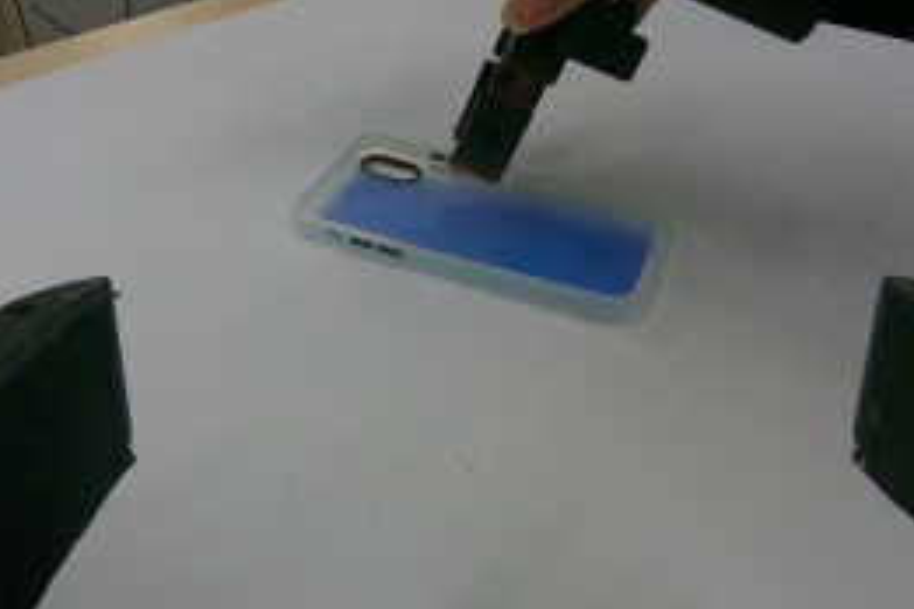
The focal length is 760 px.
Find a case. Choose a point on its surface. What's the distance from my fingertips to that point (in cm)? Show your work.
Where the fingertips would meet: at (493, 299), depth: about 11.4 cm
Case: at (485, 239), depth: about 32.3 cm
Forward = object depth - fingertip depth = 32.3 - 11.4 = 20.9 cm
Right of the fingertips: about 1.4 cm
Down from the fingertips: about -1.2 cm
Straight-line distance = sqrt(forward^2 + right^2 + down^2) = sqrt(20.9^2 + 1.4^2 + (-1.2)^2) = 21.0 cm
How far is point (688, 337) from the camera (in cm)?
28.1
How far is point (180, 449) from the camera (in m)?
0.233
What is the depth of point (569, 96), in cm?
44.1
